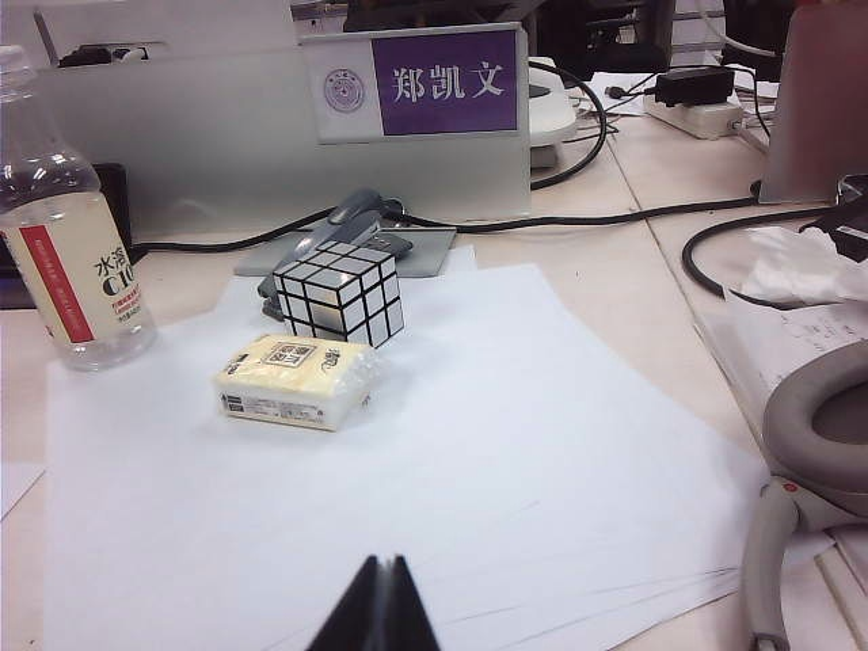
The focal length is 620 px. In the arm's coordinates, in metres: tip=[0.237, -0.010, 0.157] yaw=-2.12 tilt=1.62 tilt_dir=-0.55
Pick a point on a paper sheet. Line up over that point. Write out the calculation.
Paper sheet: at (258, 516)
Where the gripper would land: below the picture
Error right in the picture ≈ -0.098 m
Error up in the picture ≈ 0.151 m
Picture right, in the arm's axes = (cos(yaw), sin(yaw)) = (cos(-2.12), sin(-2.12)) = (-0.522, -0.853)
Picture up, in the arm's axes = (-sin(yaw), cos(yaw)) = (0.853, -0.522)
Move = error right × picture right + error up × picture up = -0.098 × (-0.522, -0.853) + 0.151 × (0.853, -0.522) = (0.180, 0.005) m
Goal = tip + move = (0.237, -0.010) + (0.180, 0.005) = (0.417, -0.005) m
Length of the move = √(0.180² + 0.005²) = 0.180 m
Lined up before the move (within 0.02 m)? 0.180 ≥ 0.02, so no
